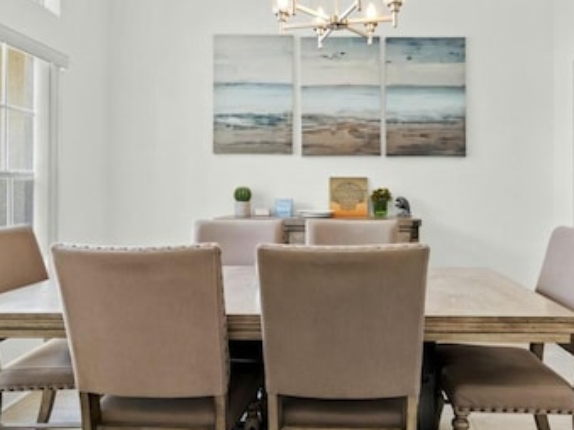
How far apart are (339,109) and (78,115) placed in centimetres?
178

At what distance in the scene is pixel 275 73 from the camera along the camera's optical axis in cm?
393

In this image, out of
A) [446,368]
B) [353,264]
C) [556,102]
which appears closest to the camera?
[353,264]

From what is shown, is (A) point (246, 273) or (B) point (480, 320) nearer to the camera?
(B) point (480, 320)

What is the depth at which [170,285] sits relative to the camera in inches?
55.8

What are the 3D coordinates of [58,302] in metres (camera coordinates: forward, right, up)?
(1.77, -0.72, -0.28)

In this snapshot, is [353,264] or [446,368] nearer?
[353,264]

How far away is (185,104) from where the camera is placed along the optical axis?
13.2 feet

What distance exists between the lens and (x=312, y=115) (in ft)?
12.8

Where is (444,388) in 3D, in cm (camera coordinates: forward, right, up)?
(177, 54, -59)

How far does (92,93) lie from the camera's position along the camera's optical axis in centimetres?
383

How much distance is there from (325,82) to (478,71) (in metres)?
1.13

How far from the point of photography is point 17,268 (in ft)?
7.42

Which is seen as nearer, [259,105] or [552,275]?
[552,275]

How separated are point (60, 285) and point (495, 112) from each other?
3.29 meters

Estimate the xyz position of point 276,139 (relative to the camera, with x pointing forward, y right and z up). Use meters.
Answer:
(3.92, -0.06, 0.56)

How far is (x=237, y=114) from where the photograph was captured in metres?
3.96

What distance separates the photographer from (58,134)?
11.1 ft

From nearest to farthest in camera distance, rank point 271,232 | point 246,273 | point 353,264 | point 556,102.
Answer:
point 353,264, point 246,273, point 271,232, point 556,102

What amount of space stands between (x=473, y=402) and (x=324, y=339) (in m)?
0.60

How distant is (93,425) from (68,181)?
7.58 ft

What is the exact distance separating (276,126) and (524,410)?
9.04ft

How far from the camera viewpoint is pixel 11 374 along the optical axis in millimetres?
2007
